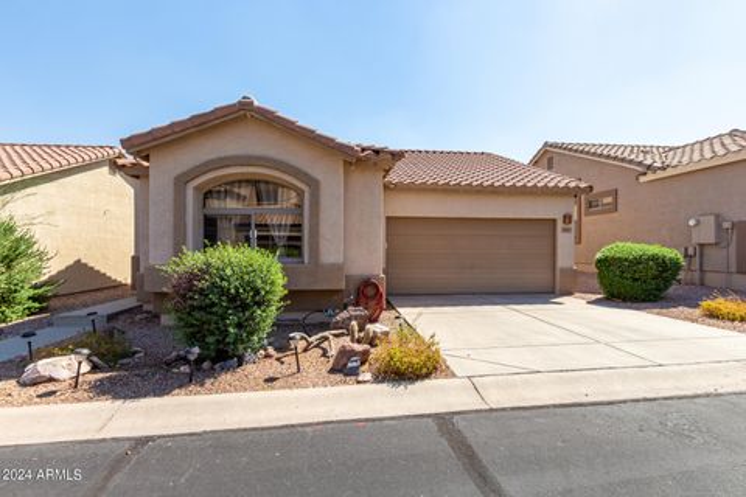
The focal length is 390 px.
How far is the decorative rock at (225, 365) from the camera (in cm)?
527.1
